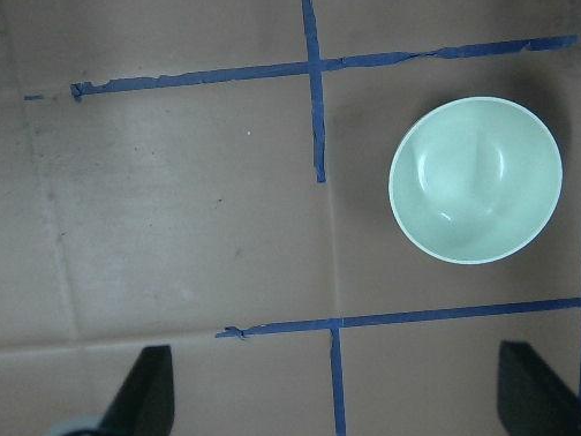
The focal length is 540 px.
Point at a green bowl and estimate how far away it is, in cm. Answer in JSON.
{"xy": [476, 168], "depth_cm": 46.0}
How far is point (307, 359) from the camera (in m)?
0.510
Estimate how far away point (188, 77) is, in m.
0.451
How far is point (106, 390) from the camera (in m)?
0.518
